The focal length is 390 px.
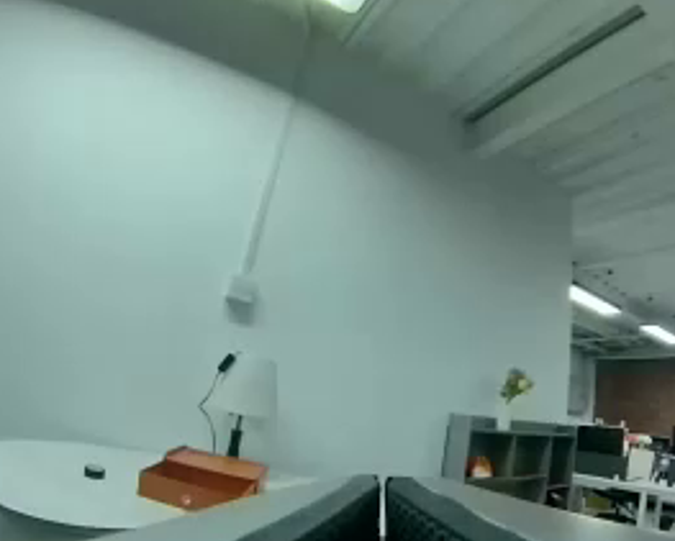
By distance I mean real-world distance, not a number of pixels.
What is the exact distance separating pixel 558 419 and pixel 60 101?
2787mm

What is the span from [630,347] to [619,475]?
198.3cm

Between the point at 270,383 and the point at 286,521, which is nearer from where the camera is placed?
the point at 286,521

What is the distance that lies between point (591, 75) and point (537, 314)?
4.178 feet

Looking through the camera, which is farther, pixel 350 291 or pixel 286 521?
pixel 350 291

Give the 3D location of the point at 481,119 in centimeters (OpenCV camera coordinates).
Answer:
(77.8, -84.6, 197.6)

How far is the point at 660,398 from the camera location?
4.102 metres

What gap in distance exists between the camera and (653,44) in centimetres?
114.0

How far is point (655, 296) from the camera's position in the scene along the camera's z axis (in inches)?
138.18

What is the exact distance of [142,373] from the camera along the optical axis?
3.748 ft

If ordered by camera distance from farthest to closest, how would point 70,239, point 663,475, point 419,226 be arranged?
point 663,475 → point 419,226 → point 70,239

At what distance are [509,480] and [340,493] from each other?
1.864 m

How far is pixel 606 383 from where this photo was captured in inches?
175.73

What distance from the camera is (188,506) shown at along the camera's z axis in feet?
2.379

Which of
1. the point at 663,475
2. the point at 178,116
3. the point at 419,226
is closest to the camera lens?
the point at 178,116

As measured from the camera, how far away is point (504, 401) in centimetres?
167.3

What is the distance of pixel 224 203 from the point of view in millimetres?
1359

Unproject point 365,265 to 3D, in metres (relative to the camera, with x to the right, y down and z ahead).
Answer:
(0.114, -0.021, 1.567)

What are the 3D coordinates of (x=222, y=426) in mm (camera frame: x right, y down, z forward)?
(-389, 514, 1212)

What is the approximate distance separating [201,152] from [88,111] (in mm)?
425

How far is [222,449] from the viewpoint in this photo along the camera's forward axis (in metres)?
1.196

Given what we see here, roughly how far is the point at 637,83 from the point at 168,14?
212.1 cm

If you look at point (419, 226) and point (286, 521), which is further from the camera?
point (419, 226)
